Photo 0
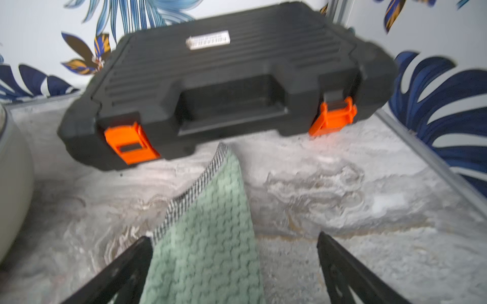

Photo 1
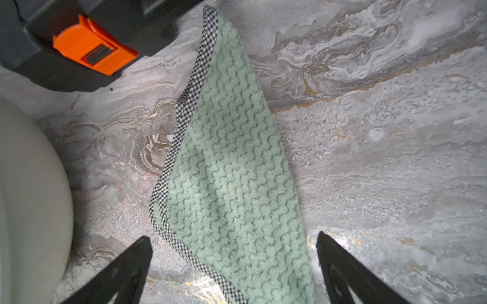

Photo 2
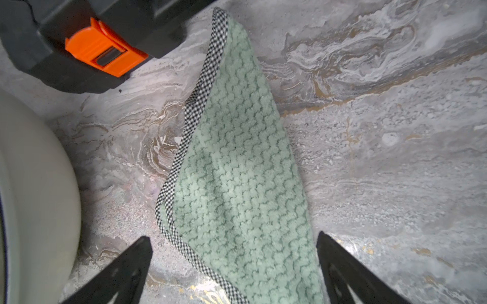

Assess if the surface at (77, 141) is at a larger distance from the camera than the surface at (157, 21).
Yes
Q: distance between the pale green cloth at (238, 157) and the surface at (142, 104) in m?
Just about 0.125 meters.
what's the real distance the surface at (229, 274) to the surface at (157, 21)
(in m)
Roughly 0.207 meters.
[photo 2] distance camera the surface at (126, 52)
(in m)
Close to 0.150 meters.
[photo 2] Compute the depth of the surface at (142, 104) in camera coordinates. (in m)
0.191 meters, roughly.
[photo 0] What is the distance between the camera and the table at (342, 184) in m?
The camera is 0.180 meters from the table at (342, 184).
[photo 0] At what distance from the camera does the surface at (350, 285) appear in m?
It's about 0.071 meters away.
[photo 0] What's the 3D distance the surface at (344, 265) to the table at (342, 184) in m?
It's about 0.126 meters.
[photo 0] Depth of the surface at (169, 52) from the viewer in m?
Somewhere near 0.252 meters.
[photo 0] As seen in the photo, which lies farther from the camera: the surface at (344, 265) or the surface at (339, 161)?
The surface at (339, 161) is farther.
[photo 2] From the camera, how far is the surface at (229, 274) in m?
0.152 meters, roughly.
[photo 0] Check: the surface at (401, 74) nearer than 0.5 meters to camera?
Yes
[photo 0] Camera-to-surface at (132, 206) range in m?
That's 0.191 meters.
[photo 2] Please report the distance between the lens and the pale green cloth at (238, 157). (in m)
0.150 meters, roughly.
